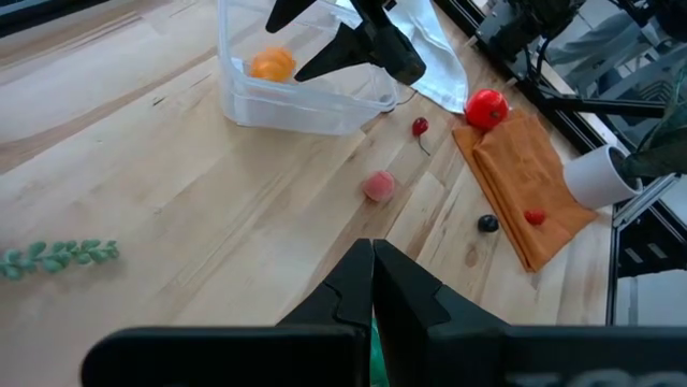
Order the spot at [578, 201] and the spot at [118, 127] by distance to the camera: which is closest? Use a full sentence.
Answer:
Of the spot at [578, 201] and the spot at [118, 127], the shallower in depth is the spot at [118, 127].
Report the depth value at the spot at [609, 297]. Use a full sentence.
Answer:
The spot at [609, 297] appears at a camera distance of 54.3cm.
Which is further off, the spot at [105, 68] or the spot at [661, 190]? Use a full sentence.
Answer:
Measured from the camera, the farther of the spot at [105, 68] and the spot at [661, 190] is the spot at [661, 190].
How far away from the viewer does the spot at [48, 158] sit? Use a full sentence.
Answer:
The depth of the spot at [48, 158] is 26.1cm.
